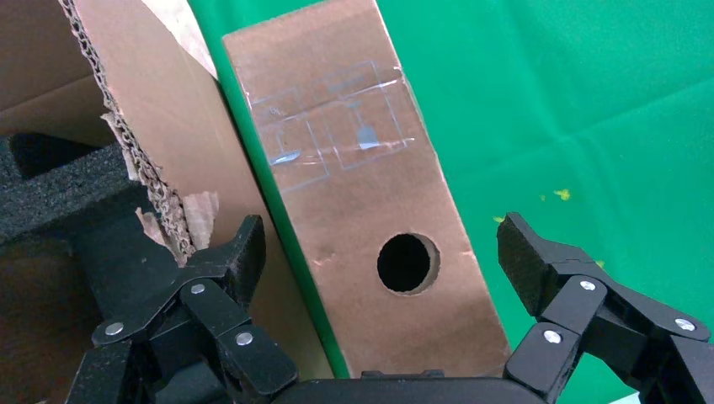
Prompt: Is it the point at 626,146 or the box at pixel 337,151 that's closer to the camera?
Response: box at pixel 337,151

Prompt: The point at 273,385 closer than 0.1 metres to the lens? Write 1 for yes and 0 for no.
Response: 1

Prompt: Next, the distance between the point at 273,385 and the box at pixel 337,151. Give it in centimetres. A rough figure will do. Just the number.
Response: 9

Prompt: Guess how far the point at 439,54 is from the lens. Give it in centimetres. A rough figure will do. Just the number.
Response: 35

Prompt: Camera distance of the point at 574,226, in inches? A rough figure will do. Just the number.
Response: 15

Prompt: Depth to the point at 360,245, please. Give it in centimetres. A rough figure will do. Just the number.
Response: 14

